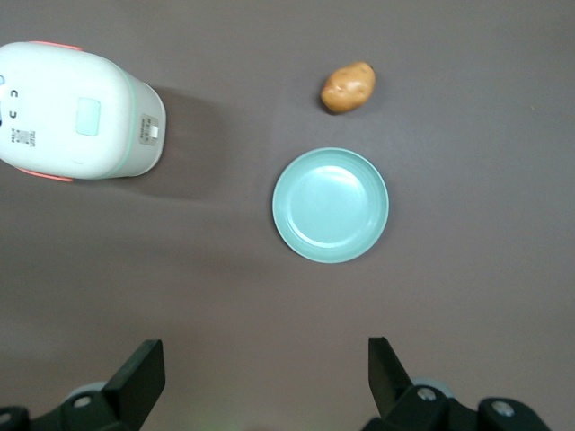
Input: Of the small silvery latch near (151, 132) and point (132, 220), which is a longer way from the camera?
Output: point (132, 220)
Input: In the actual world, the small silvery latch near (151, 132) is how far from point (326, 255)? Give it in mm.
Output: 349
Input: Give me the depth of point (326, 255). Give it in mm.
Output: 613
Input: Work out how far point (310, 28) is from point (243, 272). Give it in mm.
Output: 440
Input: Measure how far point (207, 148) and point (68, 357) are from each other. Give it in mm.
Output: 489
Input: Estimate the distance from the camera to point (68, 357). Give it in mm.
Output: 665
